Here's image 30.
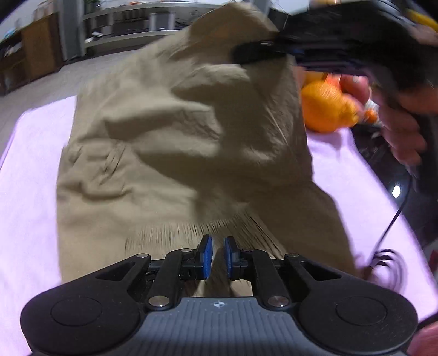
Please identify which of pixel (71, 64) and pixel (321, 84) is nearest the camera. Pixel (321, 84).
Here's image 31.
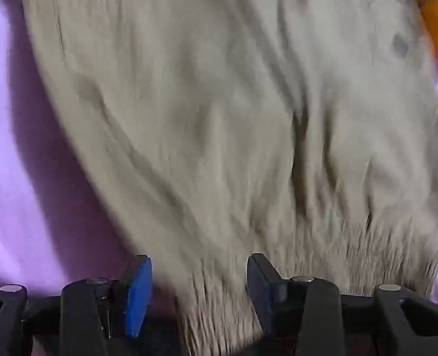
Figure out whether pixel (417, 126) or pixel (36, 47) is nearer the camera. Pixel (36, 47).
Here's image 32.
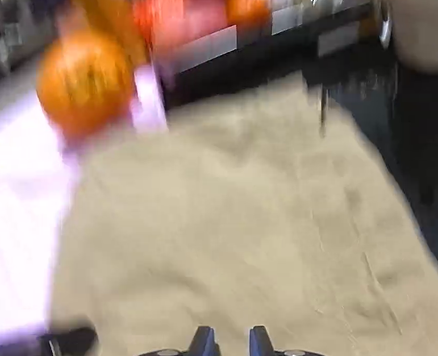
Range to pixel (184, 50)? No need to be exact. 345 mm.
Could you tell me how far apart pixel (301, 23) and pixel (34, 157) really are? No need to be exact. 320 mm.
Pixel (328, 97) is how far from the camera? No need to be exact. 313 mm.
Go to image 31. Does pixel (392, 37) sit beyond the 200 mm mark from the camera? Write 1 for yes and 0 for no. 1
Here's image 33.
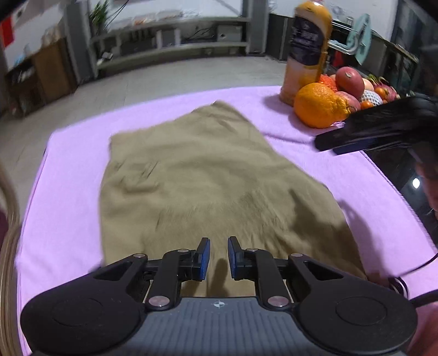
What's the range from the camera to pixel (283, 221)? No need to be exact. 224 mm.
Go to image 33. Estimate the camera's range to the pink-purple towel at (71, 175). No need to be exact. 288 mm.
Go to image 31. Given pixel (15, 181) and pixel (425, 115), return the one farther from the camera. Pixel (425, 115).
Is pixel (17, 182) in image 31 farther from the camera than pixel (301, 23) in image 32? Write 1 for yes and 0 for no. 0
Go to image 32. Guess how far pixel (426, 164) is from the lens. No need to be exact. 229 mm.
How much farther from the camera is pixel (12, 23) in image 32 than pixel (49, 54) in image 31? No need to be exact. 1740 mm.
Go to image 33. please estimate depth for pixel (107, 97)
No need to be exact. 1307 mm.
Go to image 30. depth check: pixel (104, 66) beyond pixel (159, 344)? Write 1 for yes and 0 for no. 1
